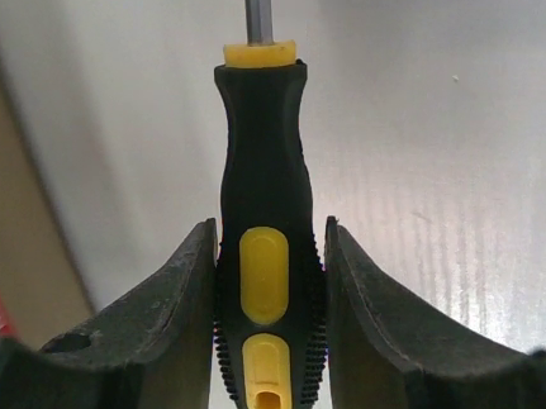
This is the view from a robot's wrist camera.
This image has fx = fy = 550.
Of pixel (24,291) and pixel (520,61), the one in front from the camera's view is pixel (520,61).
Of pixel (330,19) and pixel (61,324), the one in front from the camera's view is pixel (330,19).
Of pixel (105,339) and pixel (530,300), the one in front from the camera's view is pixel (105,339).
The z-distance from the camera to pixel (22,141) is 25.5cm.
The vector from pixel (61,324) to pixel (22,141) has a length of 9.8cm.
